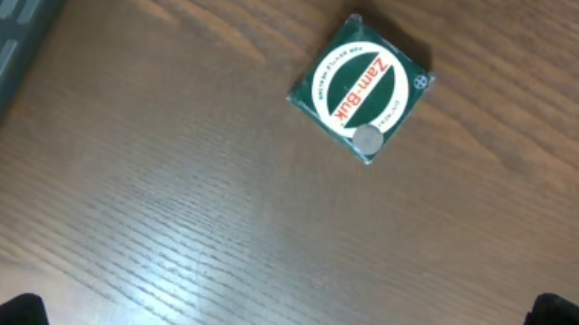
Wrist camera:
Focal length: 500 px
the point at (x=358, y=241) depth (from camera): 32 centimeters
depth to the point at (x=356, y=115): 29 centimeters
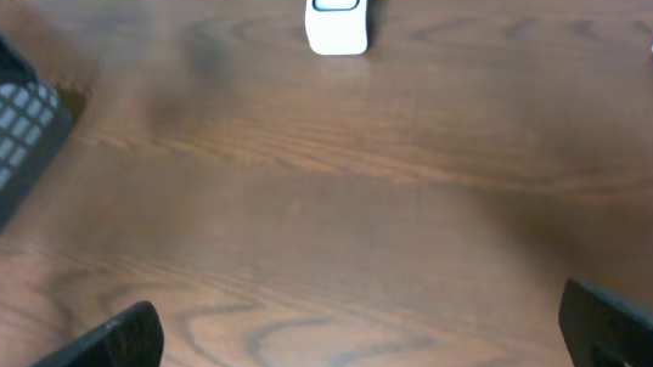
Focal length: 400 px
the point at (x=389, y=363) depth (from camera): 41 centimeters
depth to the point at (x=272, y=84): 61 centimeters
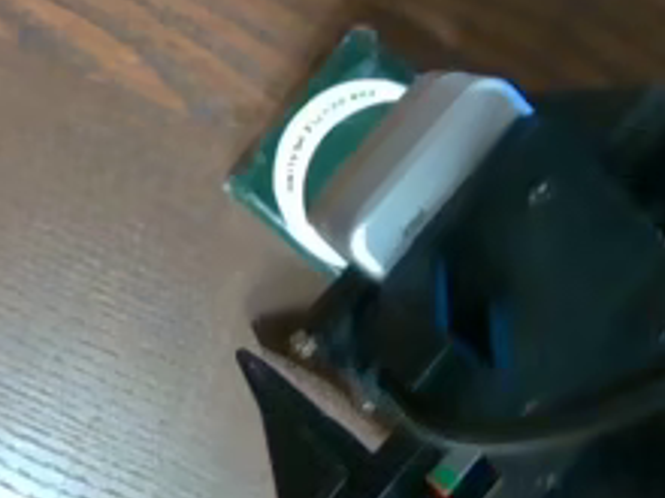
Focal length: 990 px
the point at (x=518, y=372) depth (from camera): 18 centimeters
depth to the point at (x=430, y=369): 18 centimeters
